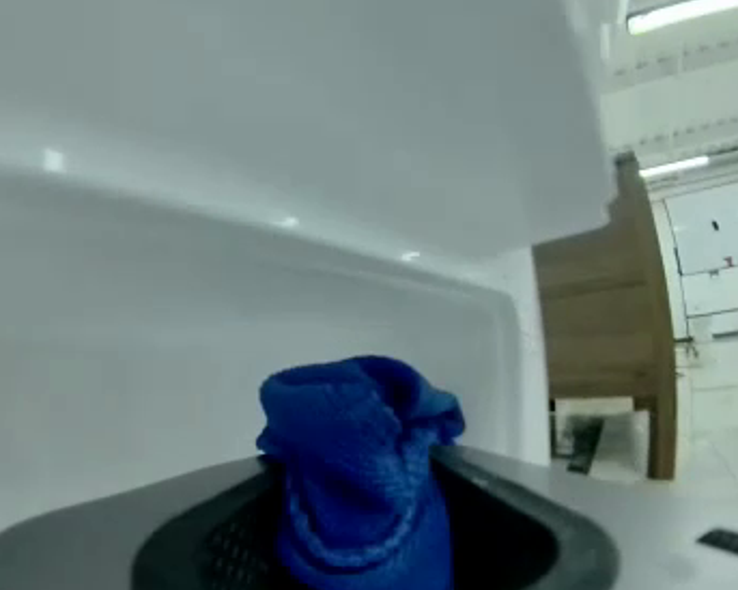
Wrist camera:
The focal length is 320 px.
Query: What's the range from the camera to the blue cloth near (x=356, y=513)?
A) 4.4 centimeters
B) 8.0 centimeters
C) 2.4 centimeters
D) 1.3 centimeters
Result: B
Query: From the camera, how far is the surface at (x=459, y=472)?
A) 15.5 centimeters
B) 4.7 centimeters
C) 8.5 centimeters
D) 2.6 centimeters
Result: C
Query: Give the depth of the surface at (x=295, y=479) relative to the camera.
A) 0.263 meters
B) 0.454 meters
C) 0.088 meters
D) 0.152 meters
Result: C
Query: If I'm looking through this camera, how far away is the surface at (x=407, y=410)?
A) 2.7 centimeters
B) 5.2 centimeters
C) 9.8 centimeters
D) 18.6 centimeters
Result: C
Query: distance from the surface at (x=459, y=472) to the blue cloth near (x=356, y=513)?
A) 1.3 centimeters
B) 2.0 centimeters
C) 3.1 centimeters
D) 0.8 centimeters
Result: C
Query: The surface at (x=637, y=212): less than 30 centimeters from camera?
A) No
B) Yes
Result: A
